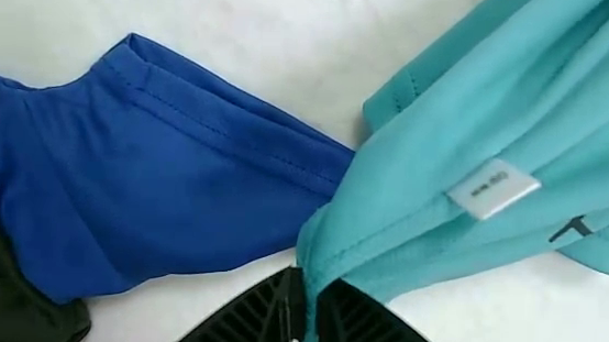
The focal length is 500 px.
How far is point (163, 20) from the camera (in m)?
0.18
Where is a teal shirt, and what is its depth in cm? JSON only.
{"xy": [510, 139], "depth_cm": 13.0}
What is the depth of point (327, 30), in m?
0.17
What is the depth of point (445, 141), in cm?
13.0
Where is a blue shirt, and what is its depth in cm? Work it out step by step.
Location: (124, 169)
Edge pixels: (135, 34), (185, 273)
Span in pixels = √((185 − 135)² + (273 − 34)²) = 244 px
Physical span ≈ 8.9 cm
Distance = focal length × physical span ÷ span in pixels = 500 × 8.9 ÷ 244 = 18.2 cm
